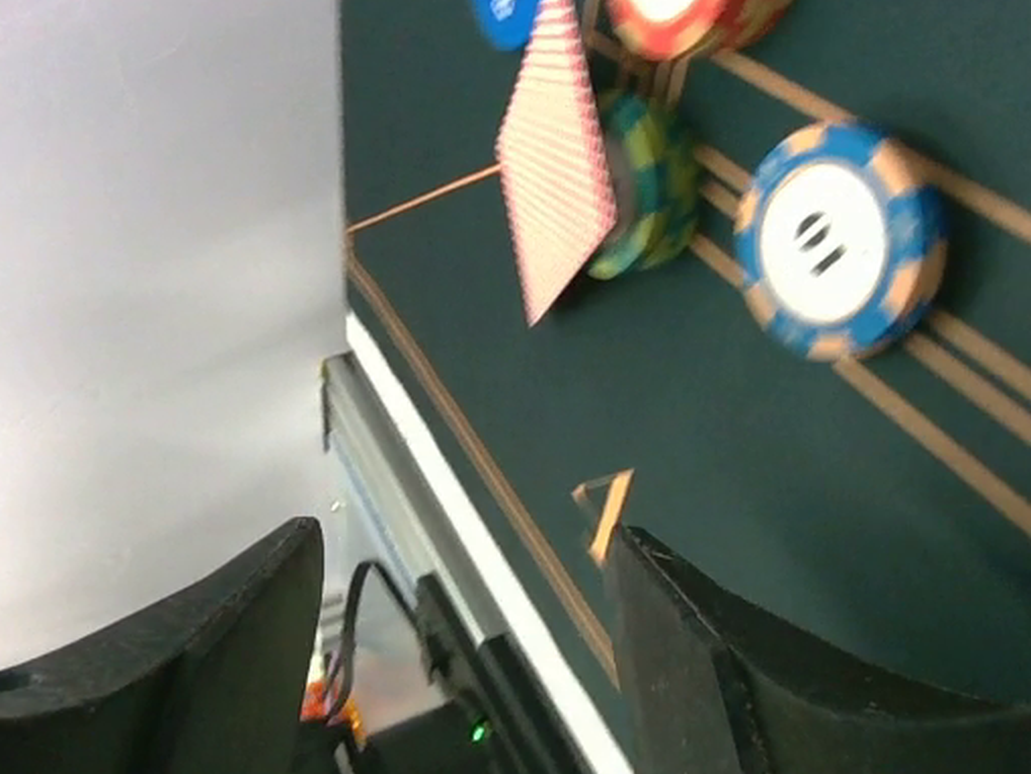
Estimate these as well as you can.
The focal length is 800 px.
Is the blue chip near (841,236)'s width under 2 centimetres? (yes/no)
no
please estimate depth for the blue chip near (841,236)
13.6 centimetres
